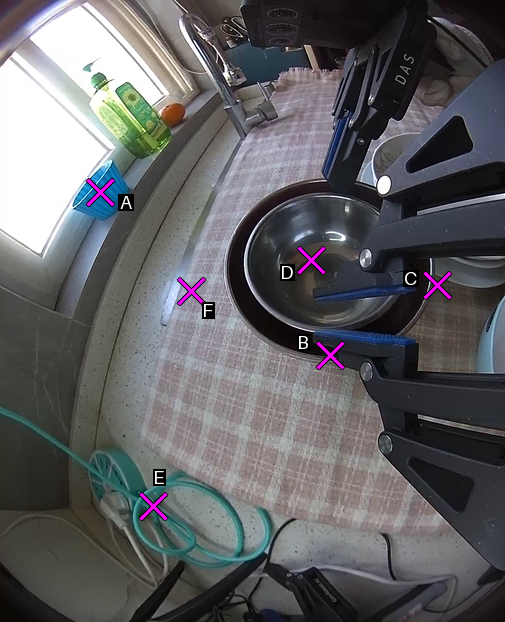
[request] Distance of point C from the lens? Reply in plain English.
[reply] Maybe 6.9 in.
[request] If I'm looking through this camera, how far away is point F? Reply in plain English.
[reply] Point F sits about 10.8 in away.
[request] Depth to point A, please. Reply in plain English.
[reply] The depth is 11.4 in.
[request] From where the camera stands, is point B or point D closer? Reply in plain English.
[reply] It's point B.
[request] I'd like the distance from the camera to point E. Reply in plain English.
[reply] Roughly 8.1 in.
